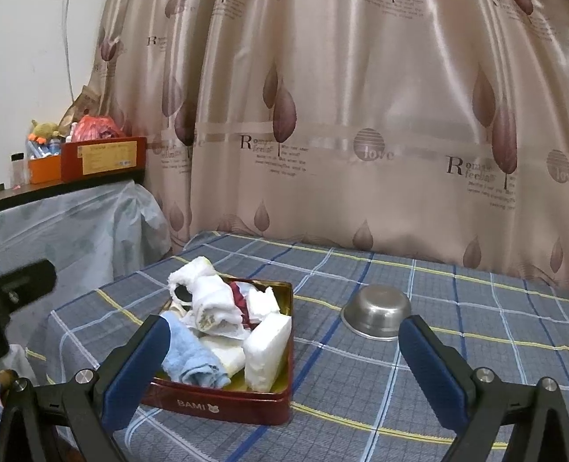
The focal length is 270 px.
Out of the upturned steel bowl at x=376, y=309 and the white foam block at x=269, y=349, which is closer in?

Looks like the white foam block.

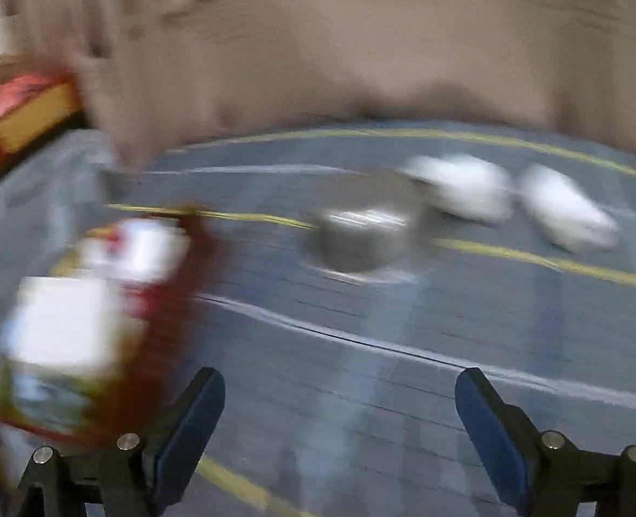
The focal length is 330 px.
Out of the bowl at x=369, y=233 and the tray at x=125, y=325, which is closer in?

Looks like the tray.

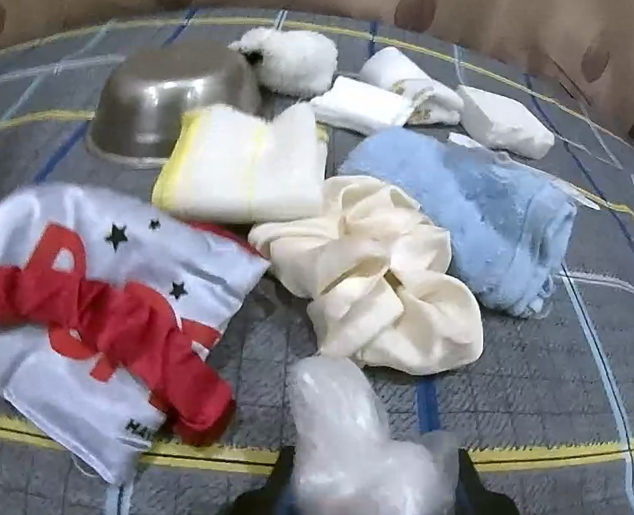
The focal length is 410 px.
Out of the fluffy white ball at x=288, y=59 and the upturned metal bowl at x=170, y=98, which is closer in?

Looks like the upturned metal bowl.

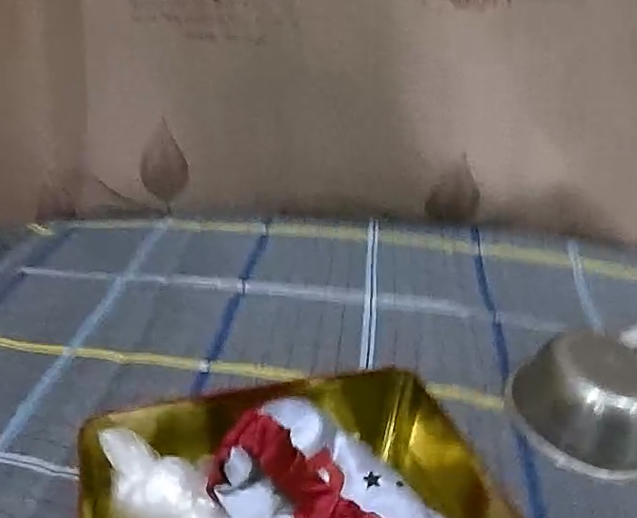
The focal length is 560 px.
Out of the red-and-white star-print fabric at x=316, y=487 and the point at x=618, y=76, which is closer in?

Looks like the red-and-white star-print fabric at x=316, y=487.

